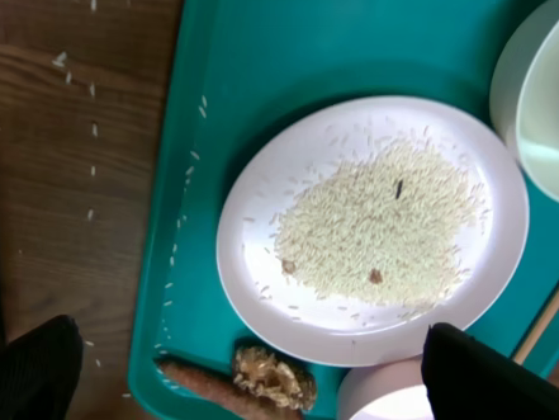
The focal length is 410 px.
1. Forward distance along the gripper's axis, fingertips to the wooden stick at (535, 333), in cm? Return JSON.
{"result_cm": 15.3}
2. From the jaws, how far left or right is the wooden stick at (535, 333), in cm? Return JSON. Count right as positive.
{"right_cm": 20.7}
